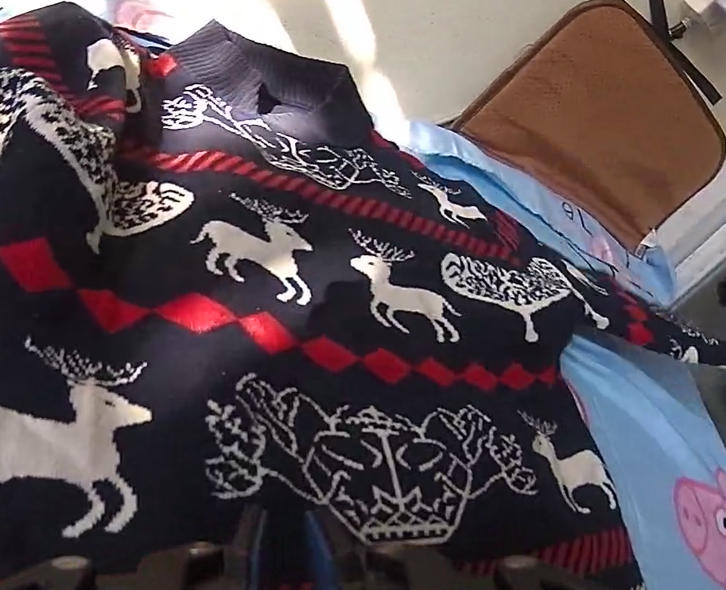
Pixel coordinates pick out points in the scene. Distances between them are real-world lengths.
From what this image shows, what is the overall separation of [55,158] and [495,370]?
23.8 centimetres

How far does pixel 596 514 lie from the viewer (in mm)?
288

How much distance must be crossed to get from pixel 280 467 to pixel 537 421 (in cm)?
16.9

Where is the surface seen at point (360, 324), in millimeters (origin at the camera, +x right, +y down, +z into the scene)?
(-1, 14, 274)

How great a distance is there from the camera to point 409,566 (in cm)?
8.8

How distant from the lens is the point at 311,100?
1.335 ft

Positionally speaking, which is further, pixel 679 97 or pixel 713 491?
pixel 679 97

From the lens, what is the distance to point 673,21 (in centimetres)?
53.3

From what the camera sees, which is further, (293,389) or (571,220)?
(571,220)

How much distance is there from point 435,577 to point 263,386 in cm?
13.6

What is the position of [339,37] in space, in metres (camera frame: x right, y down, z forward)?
(-0.016, -0.233, 0.500)

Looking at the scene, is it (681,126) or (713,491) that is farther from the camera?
(681,126)

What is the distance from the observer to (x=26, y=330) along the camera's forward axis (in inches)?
6.32

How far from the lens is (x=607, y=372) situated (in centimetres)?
42.5

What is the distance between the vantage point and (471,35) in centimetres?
52.1

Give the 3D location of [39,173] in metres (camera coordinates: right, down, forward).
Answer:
(-0.115, -0.048, 0.190)

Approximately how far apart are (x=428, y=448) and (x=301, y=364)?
65mm

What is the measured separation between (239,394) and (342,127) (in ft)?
0.872

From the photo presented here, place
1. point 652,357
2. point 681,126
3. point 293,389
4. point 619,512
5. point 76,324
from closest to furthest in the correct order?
point 76,324 → point 293,389 → point 619,512 → point 652,357 → point 681,126

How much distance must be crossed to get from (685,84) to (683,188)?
0.171m

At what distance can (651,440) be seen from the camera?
418 millimetres

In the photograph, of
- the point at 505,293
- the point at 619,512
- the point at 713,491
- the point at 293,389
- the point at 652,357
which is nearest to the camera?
the point at 293,389

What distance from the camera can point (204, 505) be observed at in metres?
0.160
